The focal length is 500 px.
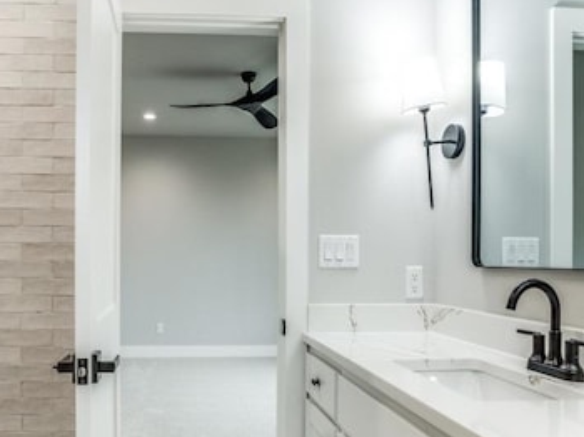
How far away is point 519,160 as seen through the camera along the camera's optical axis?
5.58 feet

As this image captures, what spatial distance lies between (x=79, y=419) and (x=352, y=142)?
1429mm

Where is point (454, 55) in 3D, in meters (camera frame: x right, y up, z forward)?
(0.55, 0.57, 2.03)

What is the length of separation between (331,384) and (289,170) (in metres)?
0.80

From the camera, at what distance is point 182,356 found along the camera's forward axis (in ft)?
18.8

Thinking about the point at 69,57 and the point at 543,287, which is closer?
the point at 543,287

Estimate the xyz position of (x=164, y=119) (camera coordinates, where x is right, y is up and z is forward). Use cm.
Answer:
(-139, 105, 538)

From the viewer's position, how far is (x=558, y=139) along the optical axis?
1564mm

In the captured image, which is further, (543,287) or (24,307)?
(24,307)

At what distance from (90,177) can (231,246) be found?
4993 mm

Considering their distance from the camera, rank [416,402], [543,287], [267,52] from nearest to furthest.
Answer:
[416,402], [543,287], [267,52]

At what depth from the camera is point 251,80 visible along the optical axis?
4.26 m

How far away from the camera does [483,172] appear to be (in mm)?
1853

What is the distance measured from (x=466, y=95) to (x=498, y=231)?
0.51 meters

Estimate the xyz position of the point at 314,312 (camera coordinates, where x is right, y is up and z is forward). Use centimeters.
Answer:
(8, -36, 192)

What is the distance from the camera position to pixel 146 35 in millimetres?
3429

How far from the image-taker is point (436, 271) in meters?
2.05

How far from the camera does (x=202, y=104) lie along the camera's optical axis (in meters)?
4.92

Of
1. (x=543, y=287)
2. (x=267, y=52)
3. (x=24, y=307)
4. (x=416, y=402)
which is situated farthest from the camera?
(x=267, y=52)

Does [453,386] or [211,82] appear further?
[211,82]

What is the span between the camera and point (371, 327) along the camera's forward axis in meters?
1.96

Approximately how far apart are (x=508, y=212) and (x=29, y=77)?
1.63m

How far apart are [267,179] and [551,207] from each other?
479cm
